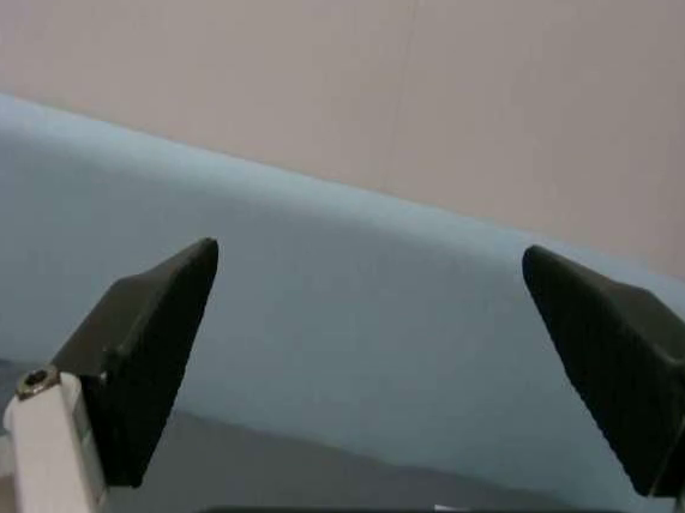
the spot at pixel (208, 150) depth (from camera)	74.6 centimetres
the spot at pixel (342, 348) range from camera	73.9 centimetres
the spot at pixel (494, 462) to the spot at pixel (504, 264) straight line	31.3 centimetres
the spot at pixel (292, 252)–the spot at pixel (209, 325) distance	20.0 centimetres
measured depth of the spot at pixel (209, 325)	74.3 centimetres
